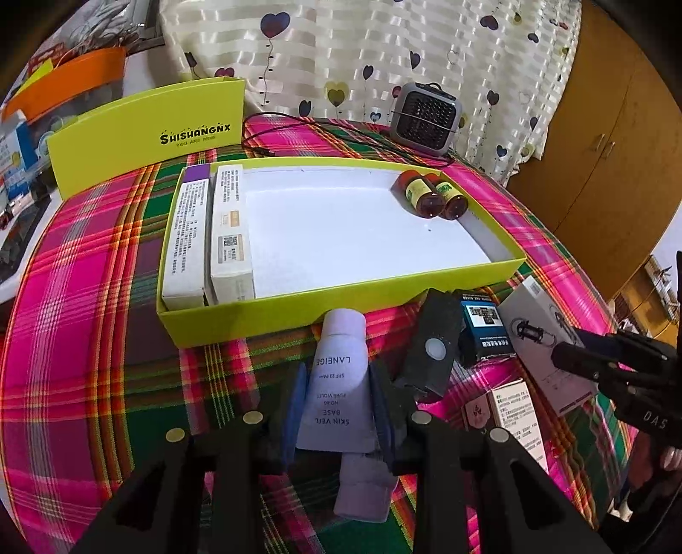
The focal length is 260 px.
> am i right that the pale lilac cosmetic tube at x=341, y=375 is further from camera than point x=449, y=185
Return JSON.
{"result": false}
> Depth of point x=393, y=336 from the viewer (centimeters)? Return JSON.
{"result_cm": 15.7}
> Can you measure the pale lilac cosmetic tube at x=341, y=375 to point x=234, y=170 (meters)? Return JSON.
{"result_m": 0.171}
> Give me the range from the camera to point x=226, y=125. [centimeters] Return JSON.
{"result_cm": 26.4}
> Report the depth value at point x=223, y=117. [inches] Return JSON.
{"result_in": 9.9}
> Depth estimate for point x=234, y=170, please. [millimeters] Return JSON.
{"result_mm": 177}
